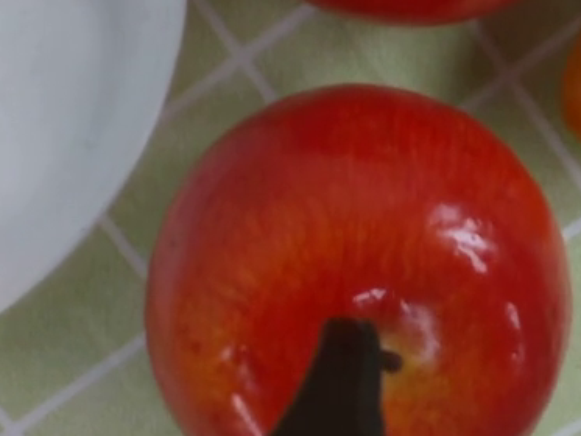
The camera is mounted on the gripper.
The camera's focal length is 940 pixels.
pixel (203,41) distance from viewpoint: 22.5cm
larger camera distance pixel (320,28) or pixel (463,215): Pixel (320,28)
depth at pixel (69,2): 22.1cm
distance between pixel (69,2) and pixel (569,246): 13.4cm
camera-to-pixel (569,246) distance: 23.3cm
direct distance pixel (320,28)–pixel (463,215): 8.1cm
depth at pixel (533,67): 22.6cm
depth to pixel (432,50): 22.5cm
